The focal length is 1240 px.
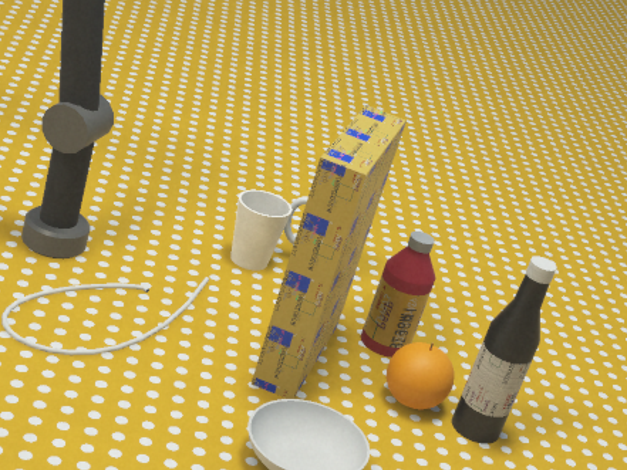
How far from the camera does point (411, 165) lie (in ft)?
6.865

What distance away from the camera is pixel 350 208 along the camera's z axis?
1287mm

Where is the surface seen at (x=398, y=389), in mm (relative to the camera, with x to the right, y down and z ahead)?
(98, 179, 1421)

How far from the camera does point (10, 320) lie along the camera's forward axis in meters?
1.394

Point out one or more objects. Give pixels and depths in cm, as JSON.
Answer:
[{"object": "bottle", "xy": [400, 297], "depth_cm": 149.7}, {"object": "cup", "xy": [258, 227], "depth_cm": 159.6}]

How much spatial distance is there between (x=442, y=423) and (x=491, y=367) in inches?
4.11

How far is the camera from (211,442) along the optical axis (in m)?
1.296

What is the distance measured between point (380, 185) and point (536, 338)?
0.251 m

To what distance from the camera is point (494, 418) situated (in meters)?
1.408

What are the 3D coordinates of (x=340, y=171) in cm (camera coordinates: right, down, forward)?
(2.8, -6.5, 127.5)

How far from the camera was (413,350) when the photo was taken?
1429 mm

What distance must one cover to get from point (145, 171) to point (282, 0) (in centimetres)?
98.8

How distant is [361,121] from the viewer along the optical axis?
1.393m

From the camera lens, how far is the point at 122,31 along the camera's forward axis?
2.255m

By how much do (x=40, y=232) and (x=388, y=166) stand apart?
1.392ft
